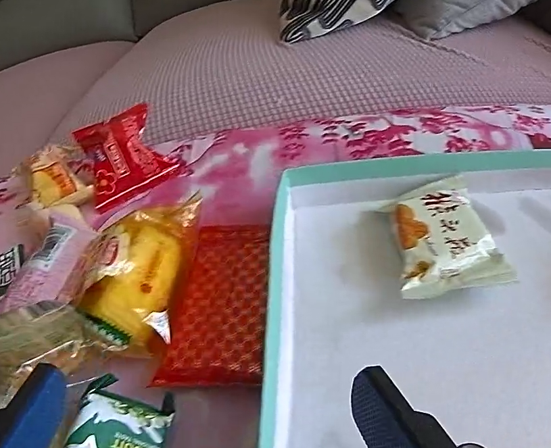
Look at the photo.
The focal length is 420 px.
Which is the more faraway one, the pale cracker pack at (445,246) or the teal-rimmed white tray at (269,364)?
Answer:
the pale cracker pack
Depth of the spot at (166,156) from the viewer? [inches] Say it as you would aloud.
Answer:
fourteen inches
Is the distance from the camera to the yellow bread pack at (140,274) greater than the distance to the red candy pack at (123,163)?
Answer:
no
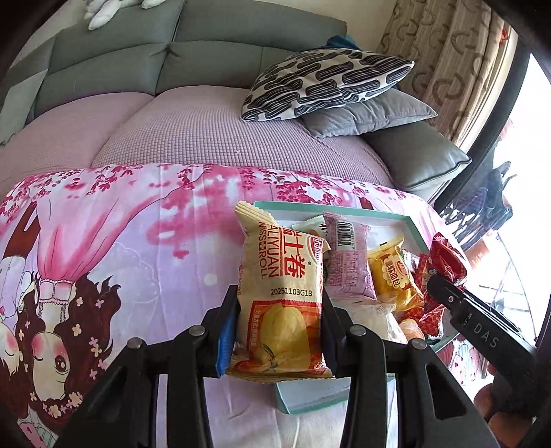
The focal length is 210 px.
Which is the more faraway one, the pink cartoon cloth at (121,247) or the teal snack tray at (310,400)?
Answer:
the pink cartoon cloth
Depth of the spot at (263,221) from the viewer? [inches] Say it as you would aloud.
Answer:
five inches
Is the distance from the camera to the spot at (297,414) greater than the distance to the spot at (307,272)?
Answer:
yes
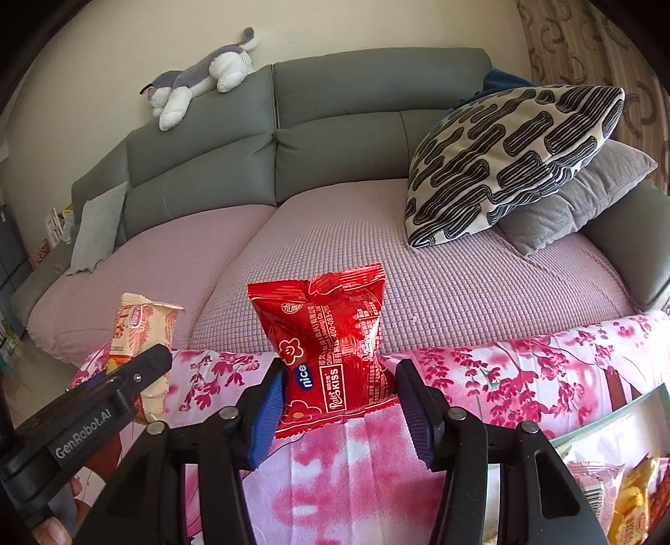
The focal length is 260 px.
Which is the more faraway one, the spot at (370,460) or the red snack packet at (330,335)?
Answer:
the spot at (370,460)
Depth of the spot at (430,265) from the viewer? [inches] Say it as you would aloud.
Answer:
twelve inches
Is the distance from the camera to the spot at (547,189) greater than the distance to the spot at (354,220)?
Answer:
no
